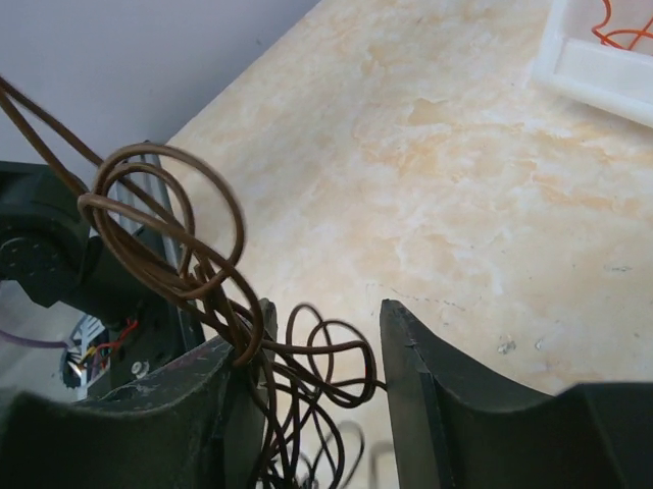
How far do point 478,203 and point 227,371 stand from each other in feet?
0.719

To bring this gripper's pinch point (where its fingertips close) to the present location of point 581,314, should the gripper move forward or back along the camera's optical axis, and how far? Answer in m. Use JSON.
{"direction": "forward", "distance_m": 0.053}

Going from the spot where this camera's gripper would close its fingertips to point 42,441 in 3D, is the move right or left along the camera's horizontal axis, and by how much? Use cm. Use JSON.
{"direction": "left", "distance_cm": 2.5}

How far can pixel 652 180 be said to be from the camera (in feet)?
0.708

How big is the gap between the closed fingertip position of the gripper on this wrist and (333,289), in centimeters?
14.9

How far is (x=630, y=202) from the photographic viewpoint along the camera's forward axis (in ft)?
0.710

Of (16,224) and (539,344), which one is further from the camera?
(16,224)

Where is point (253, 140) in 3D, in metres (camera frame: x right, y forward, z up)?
(-0.077, 0.473, 0.111)

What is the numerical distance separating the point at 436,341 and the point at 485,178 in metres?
0.199

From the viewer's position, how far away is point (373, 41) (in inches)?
17.50

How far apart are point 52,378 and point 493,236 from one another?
1.381 feet

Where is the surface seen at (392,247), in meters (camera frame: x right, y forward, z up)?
(0.043, 0.289, -0.002)

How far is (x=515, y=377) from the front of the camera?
0.204 m

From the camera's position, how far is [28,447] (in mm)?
34

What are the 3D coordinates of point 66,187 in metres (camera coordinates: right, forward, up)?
(-0.194, 0.335, 0.042)

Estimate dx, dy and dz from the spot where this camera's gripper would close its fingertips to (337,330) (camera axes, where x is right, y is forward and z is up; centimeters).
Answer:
(0.5, 12.8, -3.3)

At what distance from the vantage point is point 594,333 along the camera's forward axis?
0.195m

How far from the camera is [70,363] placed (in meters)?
0.418

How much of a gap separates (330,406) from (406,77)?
278 mm

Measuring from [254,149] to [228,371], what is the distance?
395 millimetres

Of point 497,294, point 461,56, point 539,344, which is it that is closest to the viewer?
point 539,344

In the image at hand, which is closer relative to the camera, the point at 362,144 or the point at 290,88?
the point at 362,144

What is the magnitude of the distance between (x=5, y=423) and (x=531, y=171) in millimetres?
276

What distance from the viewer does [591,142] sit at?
24.7 cm

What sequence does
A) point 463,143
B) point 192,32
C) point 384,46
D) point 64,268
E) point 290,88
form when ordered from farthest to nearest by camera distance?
point 192,32, point 290,88, point 384,46, point 64,268, point 463,143

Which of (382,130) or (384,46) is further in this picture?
(384,46)

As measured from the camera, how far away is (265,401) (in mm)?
122
